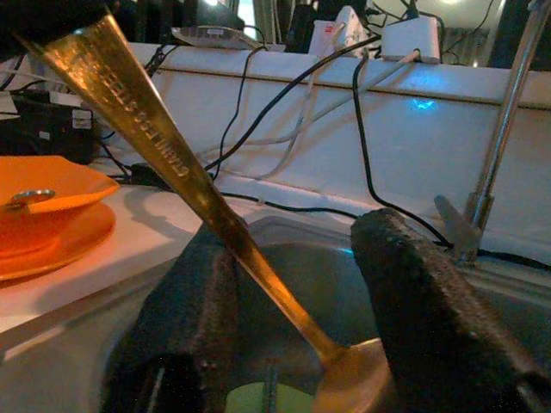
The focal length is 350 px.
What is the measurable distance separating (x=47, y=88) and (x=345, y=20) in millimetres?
597

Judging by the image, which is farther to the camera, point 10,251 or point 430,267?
point 10,251

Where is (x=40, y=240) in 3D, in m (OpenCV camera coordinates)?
(-0.196, 0.031, 0.289)

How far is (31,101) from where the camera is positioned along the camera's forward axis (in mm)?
636

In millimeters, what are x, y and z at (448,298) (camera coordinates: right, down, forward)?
(30, 17, 61)

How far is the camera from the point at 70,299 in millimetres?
249

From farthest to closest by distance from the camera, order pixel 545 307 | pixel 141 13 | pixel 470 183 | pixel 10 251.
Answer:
pixel 141 13
pixel 470 183
pixel 545 307
pixel 10 251

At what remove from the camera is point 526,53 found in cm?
37.7

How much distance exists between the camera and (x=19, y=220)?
25.0 cm

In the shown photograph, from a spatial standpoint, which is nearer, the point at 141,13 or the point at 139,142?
the point at 139,142

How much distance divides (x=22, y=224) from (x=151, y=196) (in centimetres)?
28.7

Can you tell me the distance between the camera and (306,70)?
1.586ft

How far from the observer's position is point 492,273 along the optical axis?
16.80 inches

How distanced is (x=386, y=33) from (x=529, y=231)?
321mm

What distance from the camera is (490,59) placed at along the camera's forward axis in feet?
1.68

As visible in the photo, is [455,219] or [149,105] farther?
[455,219]

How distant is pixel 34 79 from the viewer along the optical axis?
2.361 feet

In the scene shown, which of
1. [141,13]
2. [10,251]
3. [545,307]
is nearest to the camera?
[10,251]

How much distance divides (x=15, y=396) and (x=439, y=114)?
49.8 cm

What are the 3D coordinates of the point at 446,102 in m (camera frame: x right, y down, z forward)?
(0.224, -0.132, 0.455)

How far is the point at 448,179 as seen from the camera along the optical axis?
47.3cm

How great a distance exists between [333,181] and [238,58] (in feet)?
0.81

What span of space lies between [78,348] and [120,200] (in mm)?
327
